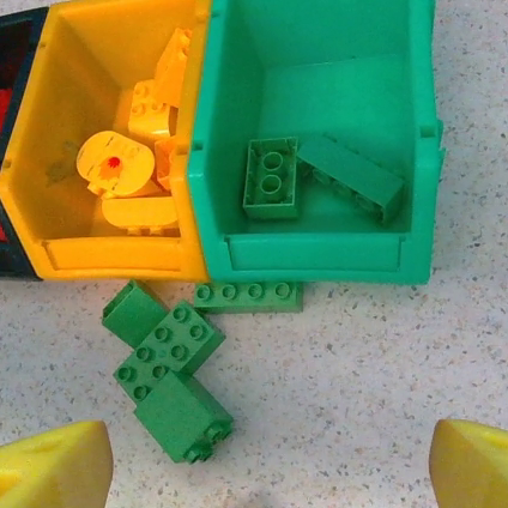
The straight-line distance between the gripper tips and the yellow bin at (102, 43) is 33 centimetres.
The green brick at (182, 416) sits 25 centimetres from the camera.
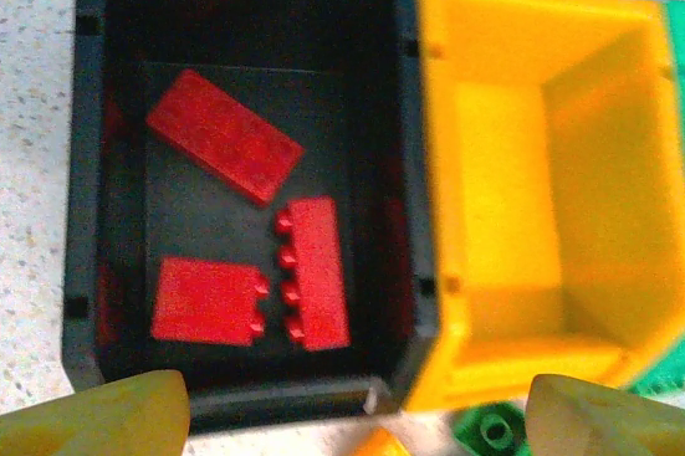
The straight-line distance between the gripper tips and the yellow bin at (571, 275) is 21 centimetres.
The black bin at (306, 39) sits 22 centimetres from the camera.
